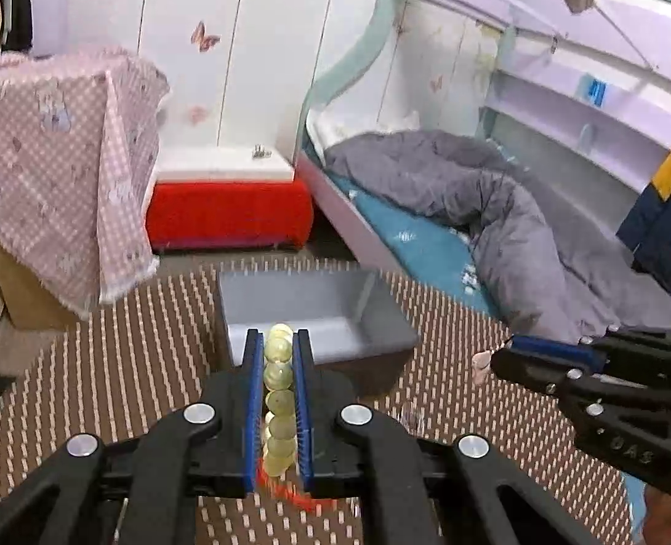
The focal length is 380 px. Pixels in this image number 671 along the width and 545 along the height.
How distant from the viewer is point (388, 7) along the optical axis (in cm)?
145.3

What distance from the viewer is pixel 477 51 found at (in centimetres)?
177.4

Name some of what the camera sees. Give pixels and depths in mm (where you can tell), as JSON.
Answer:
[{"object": "round table", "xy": [152, 360], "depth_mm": 281}, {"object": "open grey box", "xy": [313, 310], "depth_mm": 349}, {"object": "red box", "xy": [229, 218], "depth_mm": 1453}, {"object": "pink checked cloth", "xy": [54, 163], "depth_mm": 707}, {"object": "grey duvet", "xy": [491, 212], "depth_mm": 1135}, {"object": "pale yellow bead bracelet", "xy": [279, 390]}]

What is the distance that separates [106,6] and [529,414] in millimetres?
1719

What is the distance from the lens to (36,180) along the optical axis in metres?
0.706

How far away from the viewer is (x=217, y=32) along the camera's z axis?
1.281 meters

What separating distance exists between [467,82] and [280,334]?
2.201 m

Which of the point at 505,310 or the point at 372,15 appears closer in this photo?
the point at 505,310

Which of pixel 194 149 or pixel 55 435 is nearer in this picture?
pixel 55 435

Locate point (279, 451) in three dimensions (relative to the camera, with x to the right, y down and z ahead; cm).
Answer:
(-1.7, 6.0, 11.6)

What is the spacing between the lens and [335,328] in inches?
14.34

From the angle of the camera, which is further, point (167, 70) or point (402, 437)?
point (167, 70)

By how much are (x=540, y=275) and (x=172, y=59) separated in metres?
1.513

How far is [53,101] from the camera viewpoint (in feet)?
2.078

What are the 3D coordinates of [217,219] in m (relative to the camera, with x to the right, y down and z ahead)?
(-0.460, -0.206, 1.433)

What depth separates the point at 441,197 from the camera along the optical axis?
126.4 centimetres

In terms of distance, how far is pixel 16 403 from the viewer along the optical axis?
199mm

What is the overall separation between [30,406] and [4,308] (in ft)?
3.687
